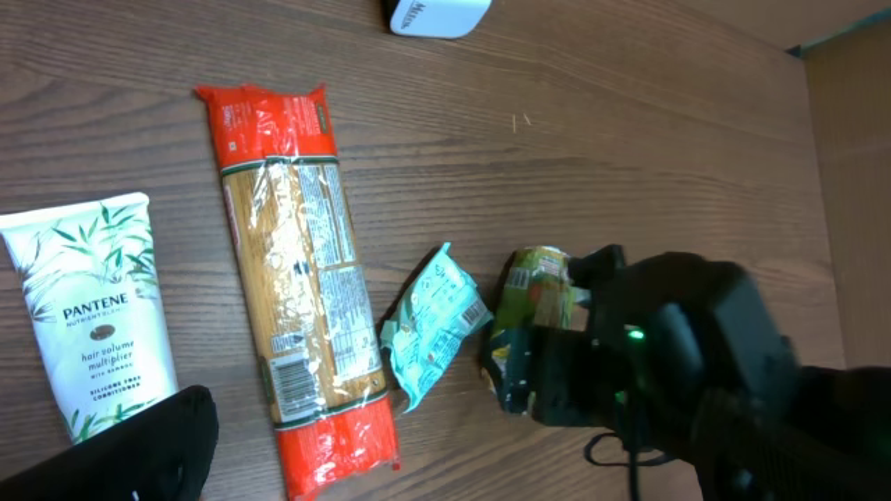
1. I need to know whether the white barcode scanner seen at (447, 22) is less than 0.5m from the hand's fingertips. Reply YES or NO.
YES
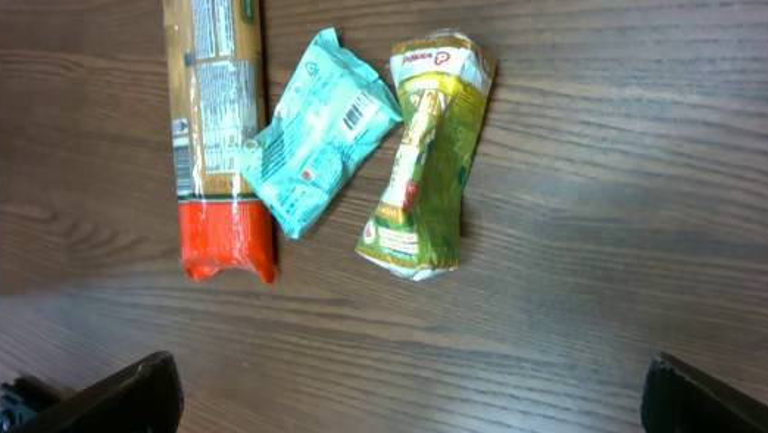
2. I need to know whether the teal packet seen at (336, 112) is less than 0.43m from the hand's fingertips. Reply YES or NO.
YES
